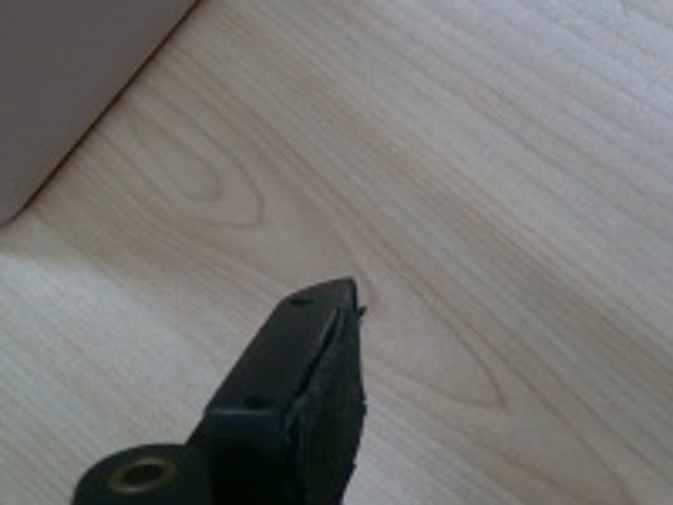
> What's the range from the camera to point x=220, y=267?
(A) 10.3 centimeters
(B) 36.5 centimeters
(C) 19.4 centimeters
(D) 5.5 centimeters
C
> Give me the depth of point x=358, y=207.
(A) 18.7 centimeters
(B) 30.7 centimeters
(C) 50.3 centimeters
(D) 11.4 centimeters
A
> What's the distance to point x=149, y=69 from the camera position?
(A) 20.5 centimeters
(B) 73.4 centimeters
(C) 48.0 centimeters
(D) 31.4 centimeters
A
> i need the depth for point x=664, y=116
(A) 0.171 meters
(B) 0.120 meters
A
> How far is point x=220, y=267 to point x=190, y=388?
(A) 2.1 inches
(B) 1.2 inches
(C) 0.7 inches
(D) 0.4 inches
B
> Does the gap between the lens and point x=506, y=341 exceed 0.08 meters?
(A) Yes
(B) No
A
